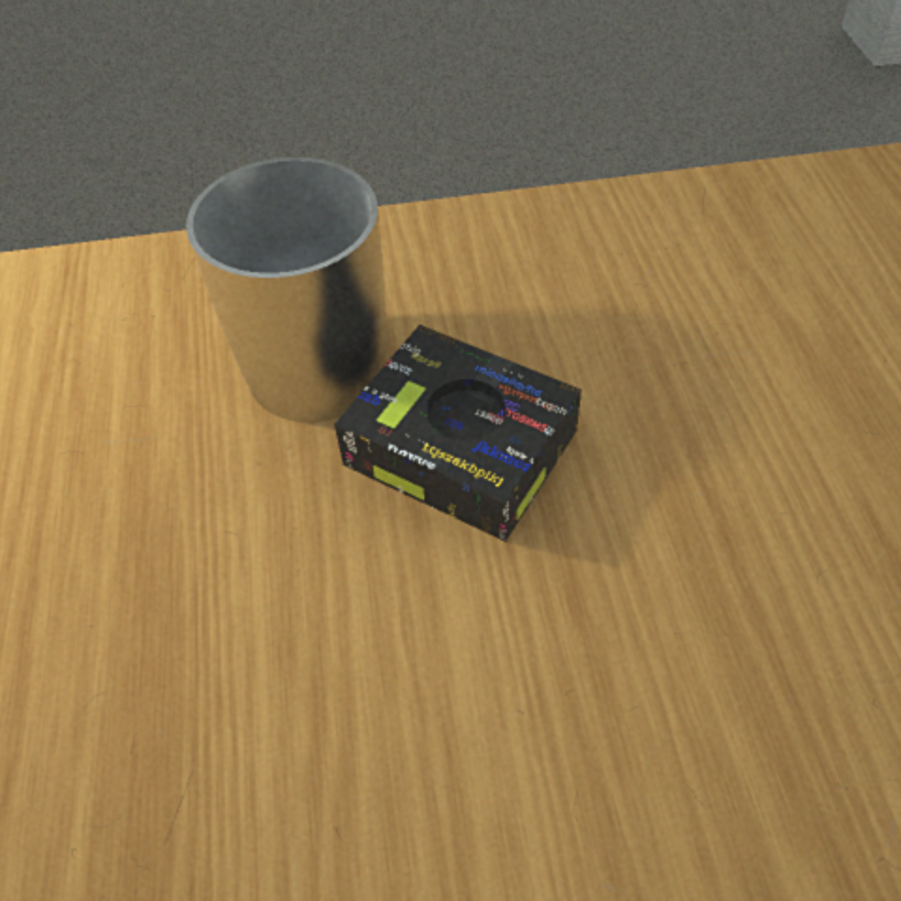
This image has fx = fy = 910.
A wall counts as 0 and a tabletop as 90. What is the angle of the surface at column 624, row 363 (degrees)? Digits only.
90
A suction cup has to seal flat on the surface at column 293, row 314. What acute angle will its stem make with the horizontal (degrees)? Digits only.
1
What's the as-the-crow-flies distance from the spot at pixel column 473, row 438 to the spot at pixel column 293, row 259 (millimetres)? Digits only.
147
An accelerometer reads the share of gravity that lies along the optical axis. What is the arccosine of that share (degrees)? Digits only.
38
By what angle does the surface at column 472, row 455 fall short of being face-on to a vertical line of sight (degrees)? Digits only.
0
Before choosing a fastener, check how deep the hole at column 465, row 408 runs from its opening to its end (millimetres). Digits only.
8
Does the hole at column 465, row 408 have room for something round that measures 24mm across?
yes
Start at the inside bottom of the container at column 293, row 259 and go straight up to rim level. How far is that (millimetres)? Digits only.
102
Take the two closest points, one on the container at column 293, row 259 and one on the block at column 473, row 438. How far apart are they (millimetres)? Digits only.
9
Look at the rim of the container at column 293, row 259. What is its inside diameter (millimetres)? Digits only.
82
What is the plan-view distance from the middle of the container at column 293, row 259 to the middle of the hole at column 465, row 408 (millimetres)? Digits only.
102
